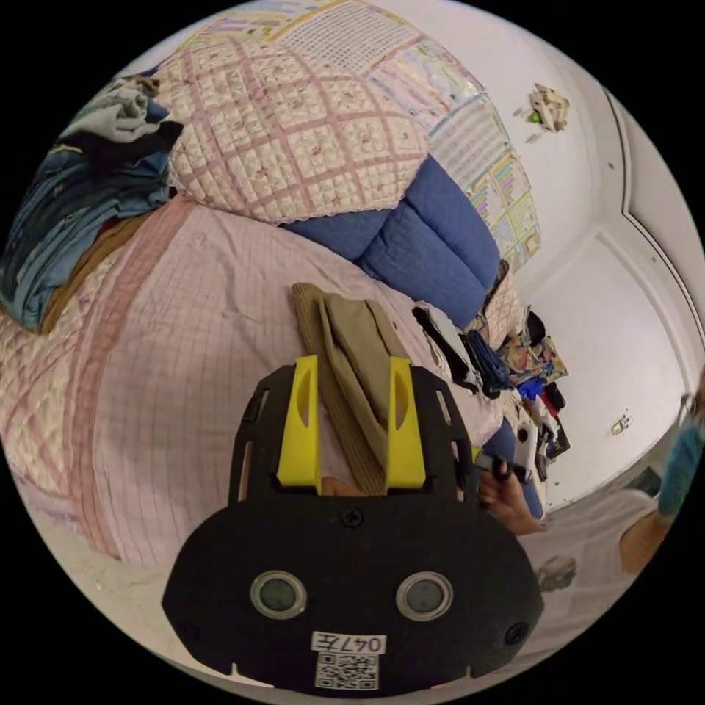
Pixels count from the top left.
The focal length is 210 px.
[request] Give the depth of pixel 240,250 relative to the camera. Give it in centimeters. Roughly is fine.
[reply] 61
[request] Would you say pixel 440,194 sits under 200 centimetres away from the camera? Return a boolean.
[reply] True
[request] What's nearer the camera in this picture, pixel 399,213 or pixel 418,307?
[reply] pixel 399,213
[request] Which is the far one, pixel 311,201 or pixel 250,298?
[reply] pixel 311,201
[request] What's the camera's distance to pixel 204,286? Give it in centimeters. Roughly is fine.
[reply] 45
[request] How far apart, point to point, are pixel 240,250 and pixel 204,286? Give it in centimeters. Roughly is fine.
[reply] 25
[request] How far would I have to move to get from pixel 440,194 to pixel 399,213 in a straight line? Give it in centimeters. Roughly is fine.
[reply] 37
